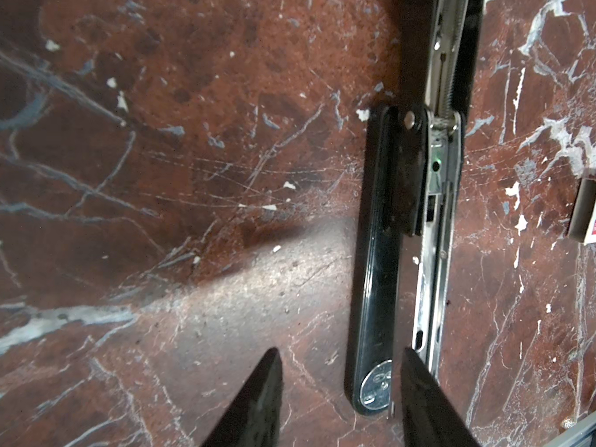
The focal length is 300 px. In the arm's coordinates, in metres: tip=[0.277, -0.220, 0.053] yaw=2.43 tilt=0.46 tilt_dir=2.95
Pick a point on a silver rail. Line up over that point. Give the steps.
Silver rail: at (437, 231)
Spot straight below the gripper: (297, 293)
Offset right in the picture ≈ 0.055 m
Offset up in the picture ≈ 0.029 m
Picture right, in the arm's axes = (cos(yaw), sin(yaw)) = (cos(2.43), sin(2.43)) = (-0.757, 0.653)
Picture up, in the arm's axes = (-sin(yaw), cos(yaw)) = (-0.653, -0.757)
Move = offset right * picture right + offset up * picture up = 0.055 * (-0.757, 0.653) + 0.029 * (-0.653, -0.757) = (-0.061, 0.014) m
Goal = tip + move = (0.277, -0.220) + (-0.061, 0.014) = (0.216, -0.206) m
Distance to move = sqrt((-0.061)^2 + 0.014^2) = 0.063 m
Lined up before the move (within 0.02 m)? 0.063 >= 0.02, so no
